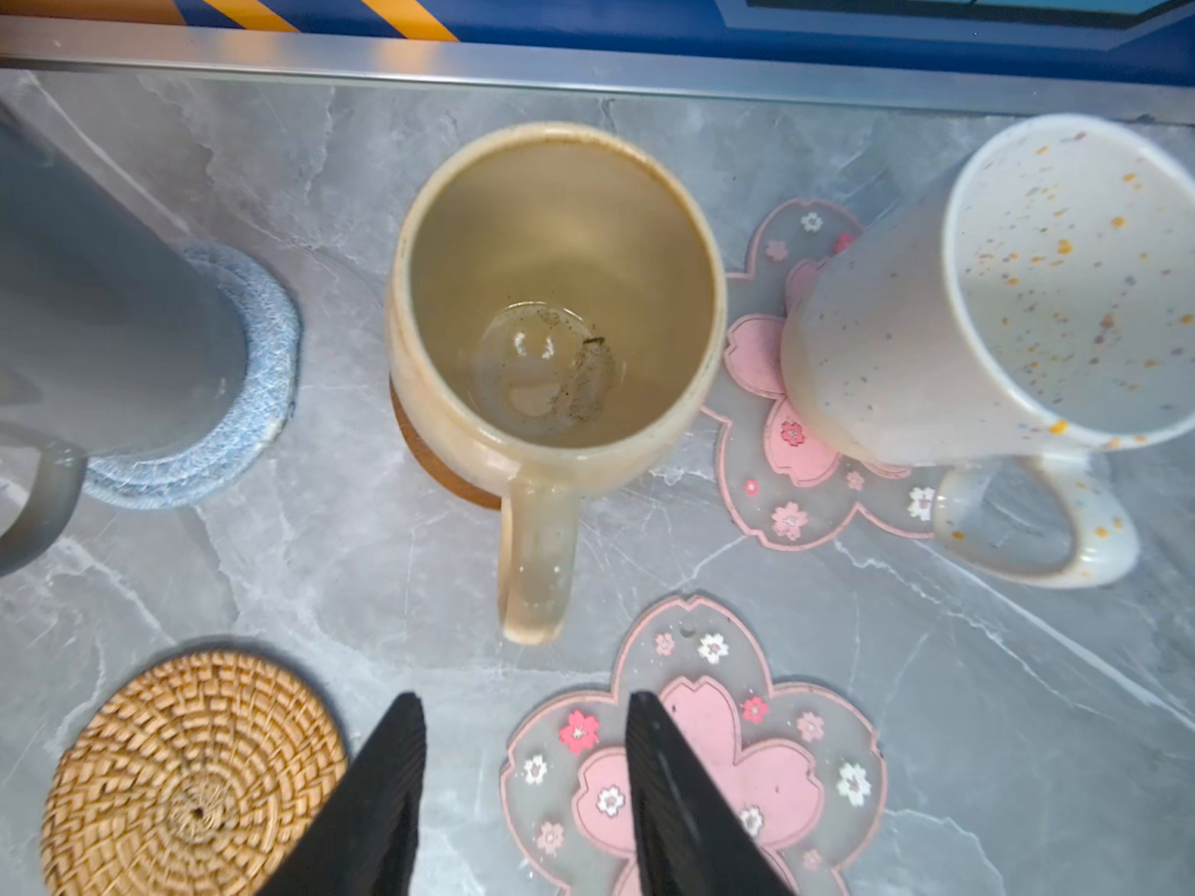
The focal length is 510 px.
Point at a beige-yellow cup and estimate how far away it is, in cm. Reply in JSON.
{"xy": [569, 364], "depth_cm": 21.4}
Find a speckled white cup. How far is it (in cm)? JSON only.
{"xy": [1028, 323], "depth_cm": 19.2}
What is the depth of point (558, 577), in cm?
13.2
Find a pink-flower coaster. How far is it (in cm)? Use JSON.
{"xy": [786, 746], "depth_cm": 20.8}
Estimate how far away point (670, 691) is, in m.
0.208
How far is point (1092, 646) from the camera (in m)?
0.225
